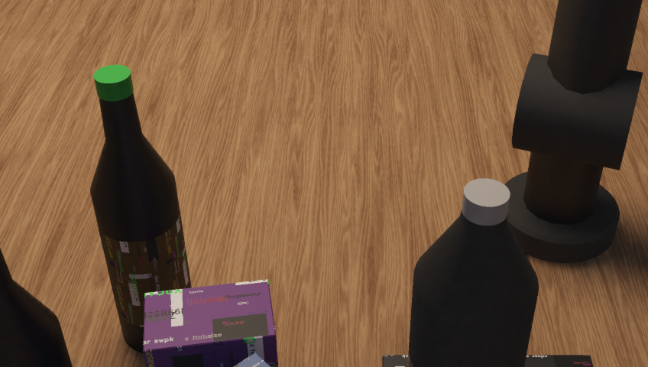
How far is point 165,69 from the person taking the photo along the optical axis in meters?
1.31

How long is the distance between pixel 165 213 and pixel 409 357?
0.26m

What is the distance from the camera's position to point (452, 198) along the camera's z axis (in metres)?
1.06

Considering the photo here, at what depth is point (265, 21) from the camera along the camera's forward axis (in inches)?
56.36

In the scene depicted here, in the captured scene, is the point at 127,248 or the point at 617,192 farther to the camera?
the point at 617,192

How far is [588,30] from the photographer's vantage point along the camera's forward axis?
0.84m

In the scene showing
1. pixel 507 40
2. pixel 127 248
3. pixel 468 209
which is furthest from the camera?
pixel 507 40

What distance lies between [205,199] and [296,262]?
161 millimetres

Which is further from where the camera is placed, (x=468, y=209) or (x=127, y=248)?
(x=127, y=248)

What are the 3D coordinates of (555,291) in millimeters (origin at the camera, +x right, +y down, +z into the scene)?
(248, 116, 930)

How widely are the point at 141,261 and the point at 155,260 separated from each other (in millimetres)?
13

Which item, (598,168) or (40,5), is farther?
(40,5)

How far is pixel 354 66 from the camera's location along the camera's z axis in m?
1.31

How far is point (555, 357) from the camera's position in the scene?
31.68 inches

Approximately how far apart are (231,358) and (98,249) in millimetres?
376

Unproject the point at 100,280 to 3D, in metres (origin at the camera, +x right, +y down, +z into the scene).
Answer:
(-0.245, 0.107, 0.953)

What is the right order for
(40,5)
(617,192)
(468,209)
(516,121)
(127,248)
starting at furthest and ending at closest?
(40,5) > (617,192) > (516,121) > (127,248) > (468,209)

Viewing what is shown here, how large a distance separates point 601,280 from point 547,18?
61.7cm

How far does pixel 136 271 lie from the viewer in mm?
798

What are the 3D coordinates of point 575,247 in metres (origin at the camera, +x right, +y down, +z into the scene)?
(0.274, 0.070, 0.946)

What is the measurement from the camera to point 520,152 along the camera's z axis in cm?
113.1

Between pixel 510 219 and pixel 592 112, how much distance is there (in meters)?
0.17

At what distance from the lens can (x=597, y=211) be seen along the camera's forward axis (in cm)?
98.0
